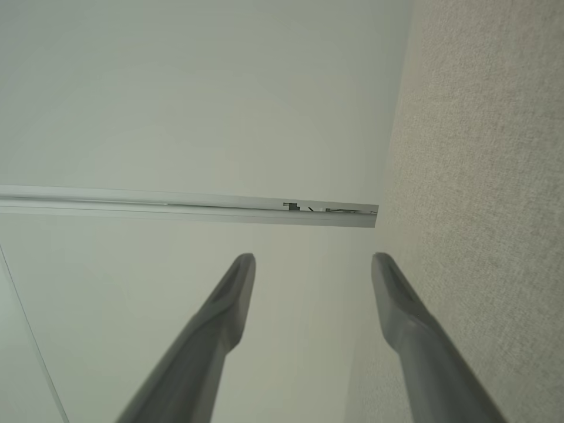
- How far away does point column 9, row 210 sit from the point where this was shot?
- The depth is 0.742 m.
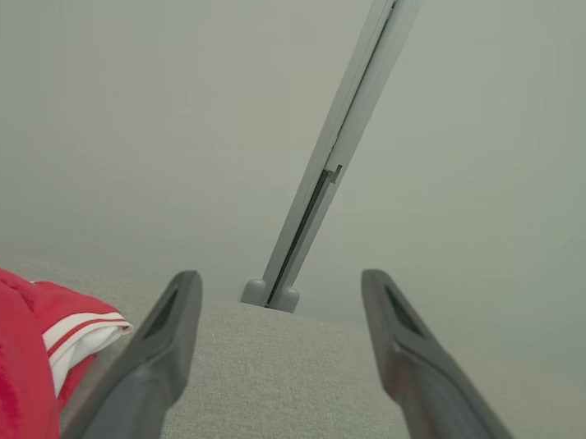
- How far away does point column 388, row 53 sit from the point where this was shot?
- The depth is 0.669 m.
